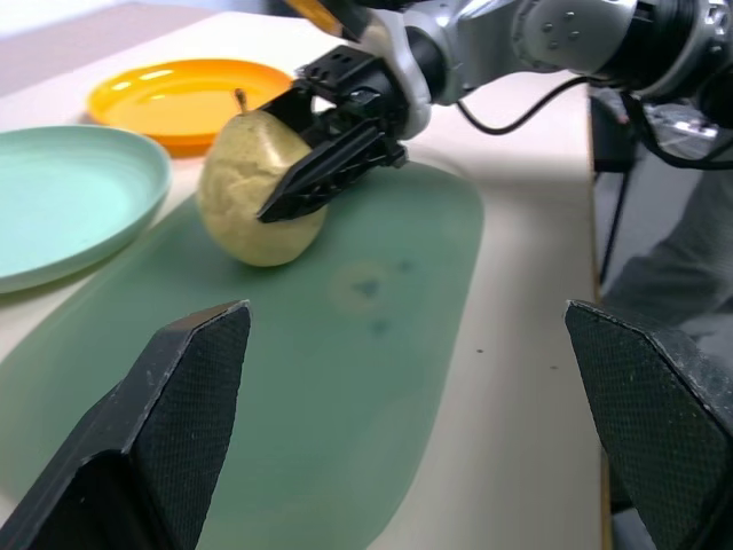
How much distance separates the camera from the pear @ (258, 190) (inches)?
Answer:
Approximately 9.0 inches
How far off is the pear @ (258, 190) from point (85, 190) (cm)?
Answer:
Approximately 18.3 centimeters
